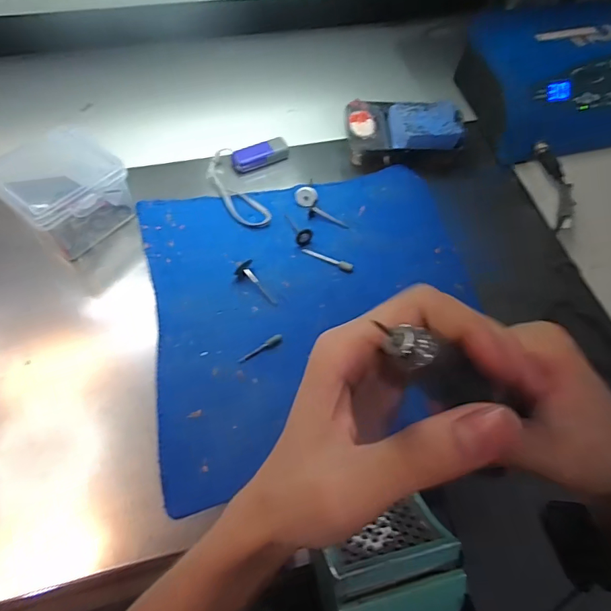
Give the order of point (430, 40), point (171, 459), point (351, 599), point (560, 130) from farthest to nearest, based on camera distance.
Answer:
point (430, 40), point (560, 130), point (171, 459), point (351, 599)

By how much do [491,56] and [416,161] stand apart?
0.133 m

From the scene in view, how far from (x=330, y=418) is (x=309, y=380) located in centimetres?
2.0

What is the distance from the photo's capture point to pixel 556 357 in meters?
0.207

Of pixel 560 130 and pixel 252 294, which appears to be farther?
pixel 560 130

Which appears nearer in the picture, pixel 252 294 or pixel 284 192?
pixel 252 294

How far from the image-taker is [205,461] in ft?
1.053

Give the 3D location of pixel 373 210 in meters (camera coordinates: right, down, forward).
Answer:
(0.070, -0.097, 0.442)

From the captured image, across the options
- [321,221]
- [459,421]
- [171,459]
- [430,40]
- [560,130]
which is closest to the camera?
[459,421]

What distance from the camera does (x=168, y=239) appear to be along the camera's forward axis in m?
0.411

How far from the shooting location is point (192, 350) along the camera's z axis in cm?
36.0

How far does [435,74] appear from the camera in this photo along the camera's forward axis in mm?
579

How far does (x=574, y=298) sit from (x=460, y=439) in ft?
1.249

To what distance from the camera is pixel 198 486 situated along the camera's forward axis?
0.315 meters

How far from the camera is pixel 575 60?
1.525ft

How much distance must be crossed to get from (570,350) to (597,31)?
1.562 ft

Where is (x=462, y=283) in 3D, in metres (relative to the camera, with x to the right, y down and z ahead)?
(0.147, -0.020, 0.403)

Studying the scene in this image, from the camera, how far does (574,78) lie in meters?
0.459

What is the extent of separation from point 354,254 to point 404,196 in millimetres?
90

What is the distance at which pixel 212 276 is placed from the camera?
393 mm

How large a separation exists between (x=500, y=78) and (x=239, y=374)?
41.8cm

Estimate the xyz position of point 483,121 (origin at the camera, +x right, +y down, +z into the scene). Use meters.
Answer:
(0.214, -0.222, 0.519)

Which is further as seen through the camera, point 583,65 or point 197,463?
point 583,65
